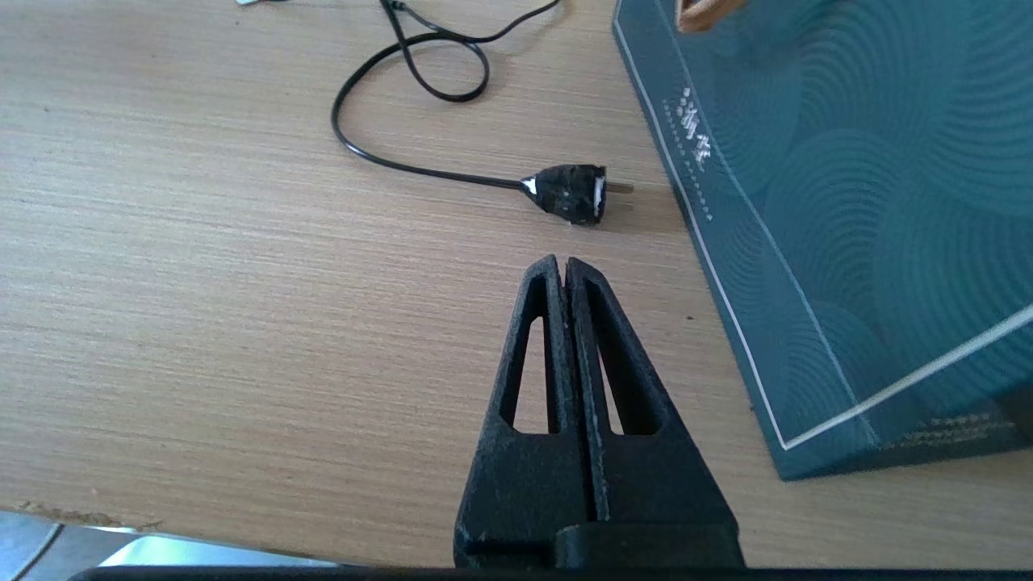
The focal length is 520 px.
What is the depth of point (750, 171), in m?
0.26
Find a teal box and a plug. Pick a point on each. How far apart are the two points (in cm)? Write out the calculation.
Teal box: pixel (837, 110), depth: about 19.5 cm
Plug: pixel (565, 188), depth: about 30.8 cm
Difference across the image: about 9.3 cm
Depth difference = 30.8 - 19.5 = 11.3 cm
Distance = sqrt(difference across the image^2 + depth difference^2) = sqrt(9.3^2 + 11.3^2) = 14.6 cm
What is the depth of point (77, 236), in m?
0.29
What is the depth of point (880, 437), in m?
0.19
